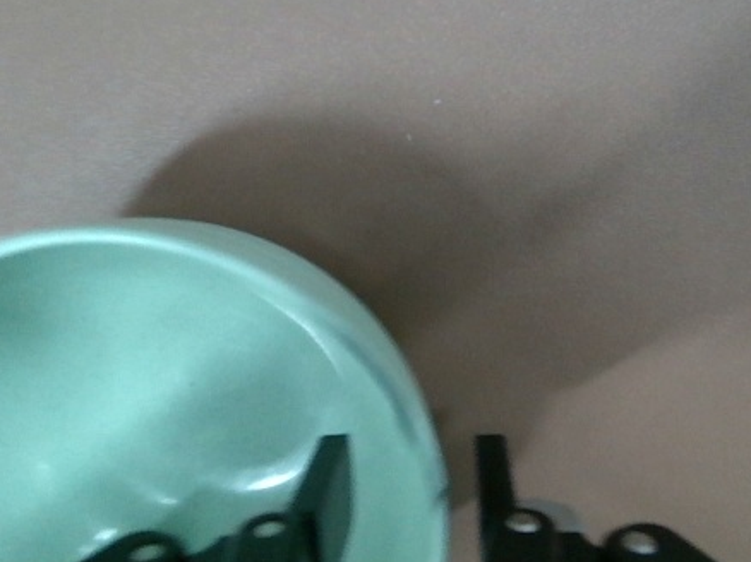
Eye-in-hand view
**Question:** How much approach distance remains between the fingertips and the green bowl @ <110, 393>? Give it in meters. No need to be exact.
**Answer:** Approximately 0.03 m

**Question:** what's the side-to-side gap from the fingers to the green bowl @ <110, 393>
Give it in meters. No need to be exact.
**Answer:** Left: 0.09 m

